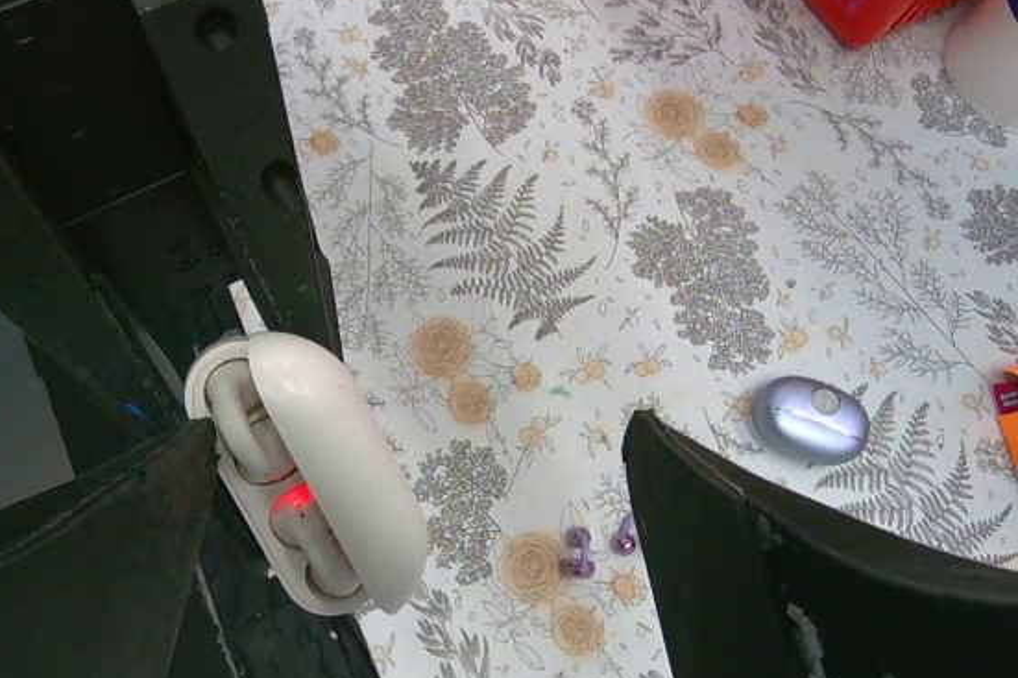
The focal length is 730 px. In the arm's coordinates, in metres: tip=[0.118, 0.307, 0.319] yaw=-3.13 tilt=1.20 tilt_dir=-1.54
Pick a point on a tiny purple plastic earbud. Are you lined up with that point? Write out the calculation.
Tiny purple plastic earbud: pixel (581, 568)
Going straight down, the gripper lands at: (452, 537)
Error right in the image ≈ 0.073 m
Error up in the image ≈ -0.019 m
Image right, in the arm's axes = (cos(yaw), sin(yaw)) = (cos(-3.13), sin(-3.13)) = (-1.000, -0.012)
Image up, in the arm's axes = (-sin(yaw), cos(yaw)) = (0.012, -1.000)
Move = error right × image right + error up × image up = 0.073 × (-1.000, -0.012) + (-0.019) × (0.012, -1.000) = (-0.073, 0.018) m
Goal = tip + move = (0.118, 0.307) + (-0.073, 0.018) = (0.045, 0.325) m
Length of the move = √((-0.073)² + 0.018²) = 0.075 m
Lined up (within 0.02 m)? 0.075 ≥ 0.02, so no
